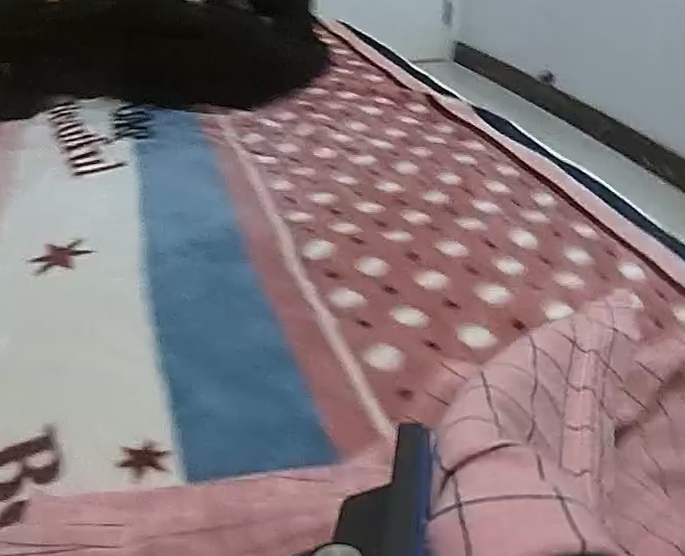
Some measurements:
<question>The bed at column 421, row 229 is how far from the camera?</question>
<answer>Roughly 47.3 centimetres from the viewpoint.</answer>
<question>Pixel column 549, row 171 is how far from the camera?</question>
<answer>Roughly 56.5 centimetres from the viewpoint.</answer>
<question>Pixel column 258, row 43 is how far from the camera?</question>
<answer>Roughly 70.8 centimetres from the viewpoint.</answer>
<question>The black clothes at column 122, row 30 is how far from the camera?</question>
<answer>Roughly 68.3 centimetres from the viewpoint.</answer>
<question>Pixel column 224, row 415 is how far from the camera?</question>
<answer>Roughly 32.5 centimetres from the viewpoint.</answer>
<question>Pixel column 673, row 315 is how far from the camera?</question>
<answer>Roughly 37.3 centimetres from the viewpoint.</answer>
